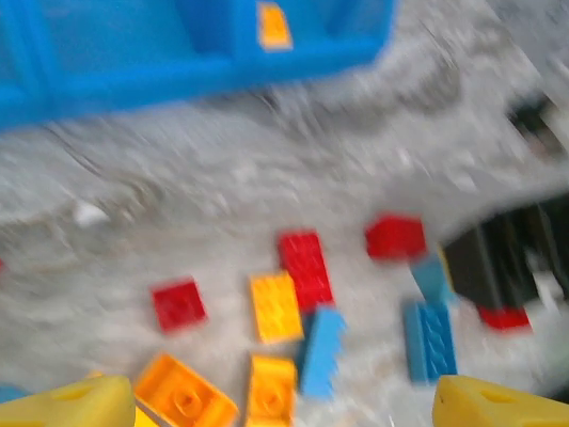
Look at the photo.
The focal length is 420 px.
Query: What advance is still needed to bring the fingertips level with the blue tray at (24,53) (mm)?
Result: The blue tray at (24,53) is 218 mm ahead.
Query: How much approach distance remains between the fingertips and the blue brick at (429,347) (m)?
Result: Looks like 0.198 m.
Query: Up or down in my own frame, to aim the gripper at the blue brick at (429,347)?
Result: In the gripper frame, the vertical direction toward the blue brick at (429,347) is down.
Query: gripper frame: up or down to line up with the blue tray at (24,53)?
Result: For pointing at the blue tray at (24,53), the required vertical shift in the end effector's frame is up.
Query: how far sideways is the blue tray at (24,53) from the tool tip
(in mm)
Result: Roughly 165 mm left for the blue tray at (24,53).
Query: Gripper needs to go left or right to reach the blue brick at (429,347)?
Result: For the blue brick at (429,347), it's right.
